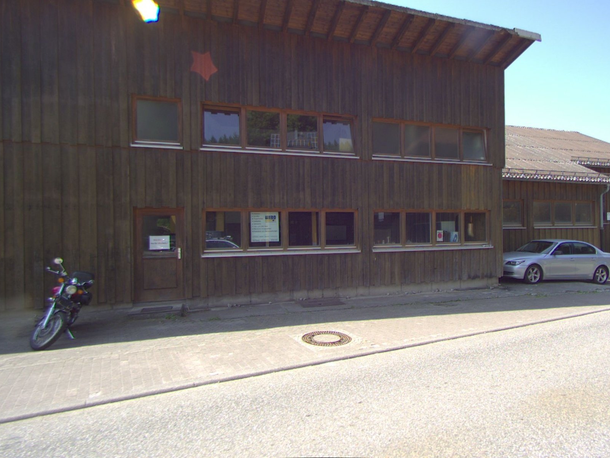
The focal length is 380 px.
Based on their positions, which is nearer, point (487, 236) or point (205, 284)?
point (205, 284)

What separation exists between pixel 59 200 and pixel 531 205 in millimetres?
17723

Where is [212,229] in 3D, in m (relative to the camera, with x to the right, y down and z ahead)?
(-2.18, 0.03, 9.09)

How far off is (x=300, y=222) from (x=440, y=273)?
5.73 m

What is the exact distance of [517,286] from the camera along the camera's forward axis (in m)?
10.6

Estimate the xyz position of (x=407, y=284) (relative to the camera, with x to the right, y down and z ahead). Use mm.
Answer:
(2920, 1532, 10527)

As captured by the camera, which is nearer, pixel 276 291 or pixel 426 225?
pixel 276 291

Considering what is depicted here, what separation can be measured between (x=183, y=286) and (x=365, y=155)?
18.1ft

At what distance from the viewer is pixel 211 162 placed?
8.94 m

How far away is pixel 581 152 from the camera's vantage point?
19097mm

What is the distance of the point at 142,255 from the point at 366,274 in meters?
5.50

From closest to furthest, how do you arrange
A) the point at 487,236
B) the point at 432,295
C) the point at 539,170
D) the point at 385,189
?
the point at 432,295 < the point at 385,189 < the point at 487,236 < the point at 539,170

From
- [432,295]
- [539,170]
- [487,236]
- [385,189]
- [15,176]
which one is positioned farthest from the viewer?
[539,170]

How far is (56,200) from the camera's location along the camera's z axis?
8079mm

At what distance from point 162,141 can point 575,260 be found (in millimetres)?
13181

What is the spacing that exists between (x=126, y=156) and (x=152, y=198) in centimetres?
101

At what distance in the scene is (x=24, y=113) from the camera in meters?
7.98

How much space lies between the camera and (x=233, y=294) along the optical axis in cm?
921

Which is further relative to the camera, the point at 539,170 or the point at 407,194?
the point at 539,170

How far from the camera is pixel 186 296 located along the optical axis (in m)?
8.91

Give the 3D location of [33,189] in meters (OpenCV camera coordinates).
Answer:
(-5.53, -0.78, 8.06)

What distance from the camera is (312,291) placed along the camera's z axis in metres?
9.73

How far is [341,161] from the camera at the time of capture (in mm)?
9842
